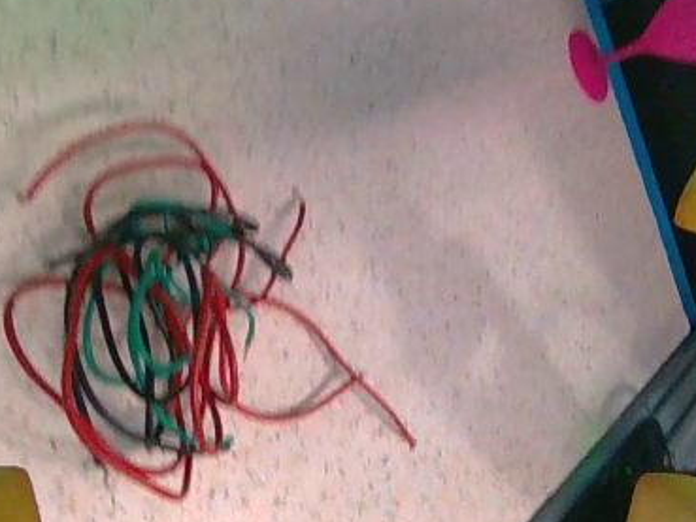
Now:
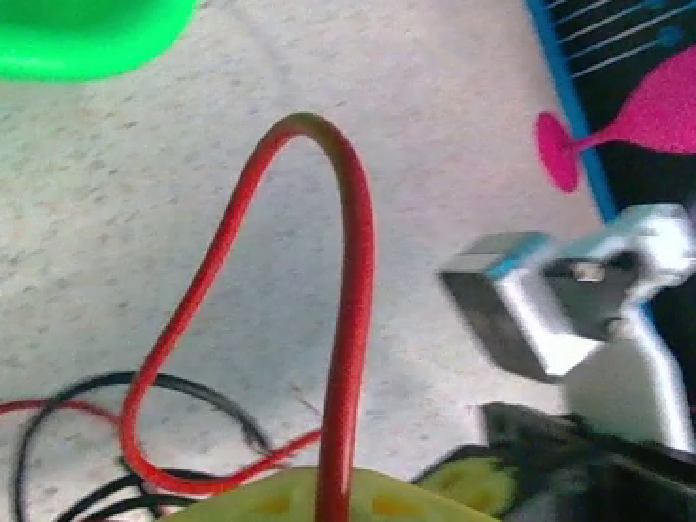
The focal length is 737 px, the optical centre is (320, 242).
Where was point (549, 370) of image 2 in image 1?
moved
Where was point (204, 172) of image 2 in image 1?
[304, 51]
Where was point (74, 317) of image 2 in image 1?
[216, 153]
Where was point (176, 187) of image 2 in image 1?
[284, 61]
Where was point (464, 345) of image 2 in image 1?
[510, 220]
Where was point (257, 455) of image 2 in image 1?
hidden
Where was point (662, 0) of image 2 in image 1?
out of view
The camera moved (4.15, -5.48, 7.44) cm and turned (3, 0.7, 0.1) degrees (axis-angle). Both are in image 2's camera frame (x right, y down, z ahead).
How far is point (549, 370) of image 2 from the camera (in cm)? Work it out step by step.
Same point in image 1: it moved, so can't triangulate
Depth by eye: about 20.3 cm
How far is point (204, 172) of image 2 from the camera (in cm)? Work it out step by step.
Same point in image 1: (304, 51)
Lens distortion: small
Without the rotation = (304, 51) rotated by (-3, -0.7, -0.1) degrees = (295, 92)
Shift in x = 295 - 204 = 91 px
Pixels from centre = 295 - 320 = -25 px
Depth = (focal length * move right - pixels from centre * move ahead) / shift = (737 * 4.15 - (-25) * 7.44) / 91 = (3058.55 - (-186)) / 91 = 3244.55 / 91 = 35.7 cm
